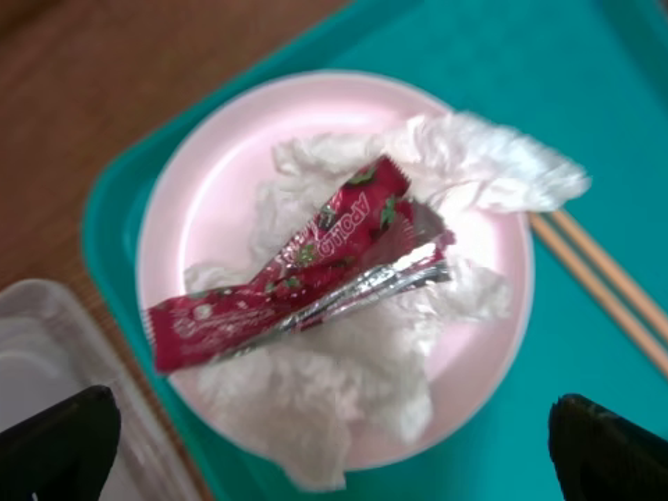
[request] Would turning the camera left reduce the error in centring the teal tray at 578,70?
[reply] no
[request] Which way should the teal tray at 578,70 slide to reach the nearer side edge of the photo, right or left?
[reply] right
